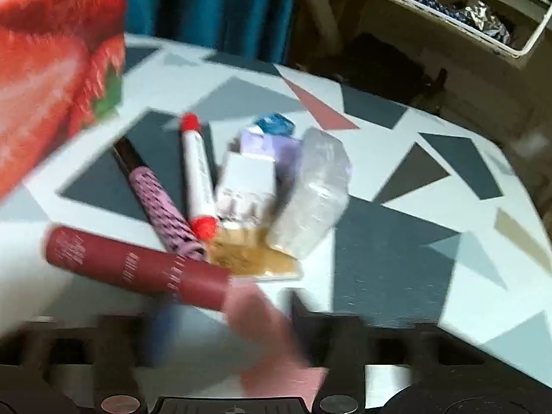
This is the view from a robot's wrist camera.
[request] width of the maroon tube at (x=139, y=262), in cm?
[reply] 2.4 centimetres
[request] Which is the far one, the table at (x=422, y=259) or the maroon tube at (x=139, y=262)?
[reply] The table
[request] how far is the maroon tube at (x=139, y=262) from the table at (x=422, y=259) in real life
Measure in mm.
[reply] 200 millimetres
